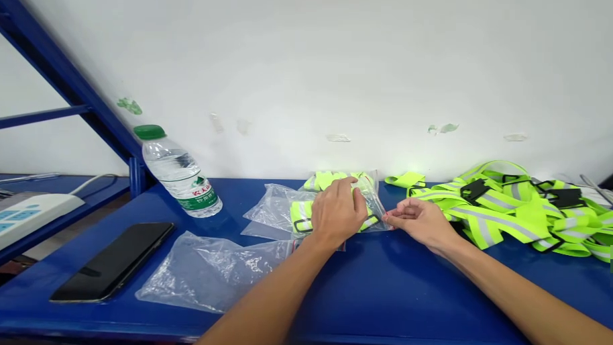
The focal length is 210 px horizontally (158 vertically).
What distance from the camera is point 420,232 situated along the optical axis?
0.26 m

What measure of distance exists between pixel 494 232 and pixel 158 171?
527 mm

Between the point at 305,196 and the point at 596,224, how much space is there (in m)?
0.46

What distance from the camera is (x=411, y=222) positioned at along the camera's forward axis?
27.3 cm

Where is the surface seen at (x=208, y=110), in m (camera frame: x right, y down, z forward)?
(-0.195, -0.166, 0.489)

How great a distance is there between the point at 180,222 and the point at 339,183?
352mm

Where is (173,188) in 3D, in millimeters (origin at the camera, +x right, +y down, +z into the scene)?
(-216, 38, 384)

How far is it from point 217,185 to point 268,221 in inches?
11.11

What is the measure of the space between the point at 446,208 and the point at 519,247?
0.464ft

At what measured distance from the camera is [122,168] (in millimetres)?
644

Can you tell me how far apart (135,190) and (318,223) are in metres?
0.51

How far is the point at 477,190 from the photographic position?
0.35 meters

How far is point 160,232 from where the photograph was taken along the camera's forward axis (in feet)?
1.37

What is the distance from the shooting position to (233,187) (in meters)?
0.61

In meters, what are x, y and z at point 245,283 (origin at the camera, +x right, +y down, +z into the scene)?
(-0.082, 0.204, 0.287)

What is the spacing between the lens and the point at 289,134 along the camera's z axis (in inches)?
18.93

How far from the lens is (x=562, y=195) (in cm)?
32.7

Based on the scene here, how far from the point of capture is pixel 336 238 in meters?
0.29
